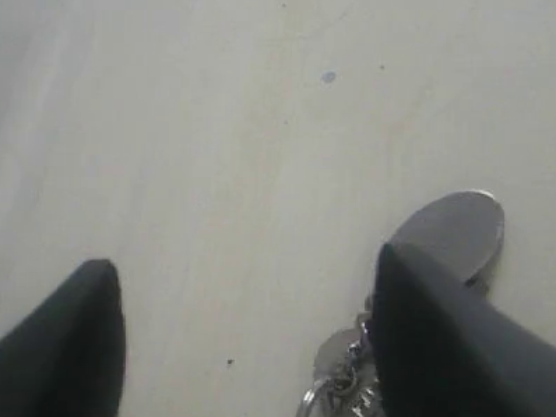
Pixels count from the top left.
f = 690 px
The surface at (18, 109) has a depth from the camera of 31cm.
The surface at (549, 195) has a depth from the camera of 20cm.
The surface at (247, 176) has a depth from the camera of 24cm.
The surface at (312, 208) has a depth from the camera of 23cm.
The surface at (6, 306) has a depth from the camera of 27cm.
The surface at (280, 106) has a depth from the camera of 25cm.
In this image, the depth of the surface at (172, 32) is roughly 28cm.
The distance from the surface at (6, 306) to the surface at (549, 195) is 20cm.
